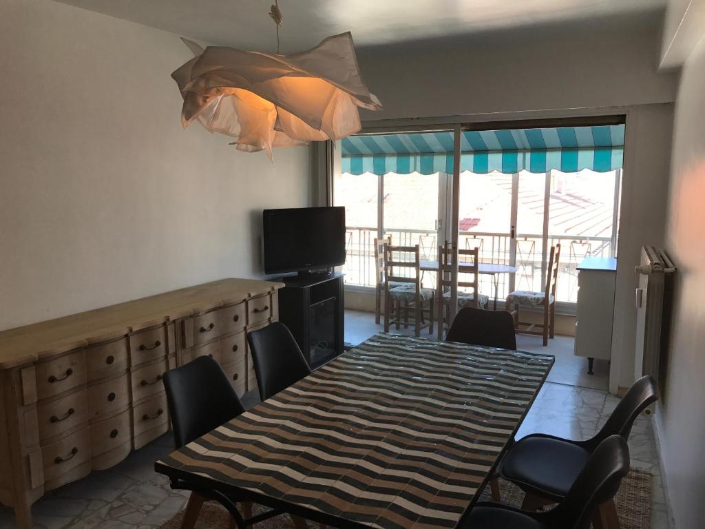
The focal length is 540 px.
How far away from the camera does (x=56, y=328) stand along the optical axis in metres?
2.79

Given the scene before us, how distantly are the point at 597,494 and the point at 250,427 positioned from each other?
113cm

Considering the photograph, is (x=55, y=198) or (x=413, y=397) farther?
(x=55, y=198)

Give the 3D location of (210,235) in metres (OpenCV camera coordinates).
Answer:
(-1.10, -0.22, 4.16)

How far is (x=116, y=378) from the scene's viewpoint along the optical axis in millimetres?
2816

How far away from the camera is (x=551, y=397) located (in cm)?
417

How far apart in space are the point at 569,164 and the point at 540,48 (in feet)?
7.73

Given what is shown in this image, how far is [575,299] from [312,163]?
136 inches

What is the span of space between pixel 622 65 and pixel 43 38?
3771 millimetres

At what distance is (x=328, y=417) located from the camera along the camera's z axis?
2006 millimetres

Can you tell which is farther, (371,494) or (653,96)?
(653,96)

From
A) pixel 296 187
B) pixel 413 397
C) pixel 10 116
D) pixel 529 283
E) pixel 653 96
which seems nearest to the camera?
pixel 413 397

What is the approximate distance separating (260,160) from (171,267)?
135 cm

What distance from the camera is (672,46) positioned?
295cm

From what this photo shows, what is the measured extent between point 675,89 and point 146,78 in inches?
142

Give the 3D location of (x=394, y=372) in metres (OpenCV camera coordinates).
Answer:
(0.20, 0.51, 2.54)

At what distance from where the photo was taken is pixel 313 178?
533cm

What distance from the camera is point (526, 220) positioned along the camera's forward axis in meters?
6.56

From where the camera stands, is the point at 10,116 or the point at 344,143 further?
the point at 344,143

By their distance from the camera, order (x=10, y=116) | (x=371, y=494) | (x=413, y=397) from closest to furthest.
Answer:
1. (x=371, y=494)
2. (x=413, y=397)
3. (x=10, y=116)

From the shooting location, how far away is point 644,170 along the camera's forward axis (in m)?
3.93

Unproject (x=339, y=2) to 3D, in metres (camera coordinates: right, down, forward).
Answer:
(-0.08, -1.50, 3.07)

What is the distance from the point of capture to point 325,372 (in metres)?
2.53
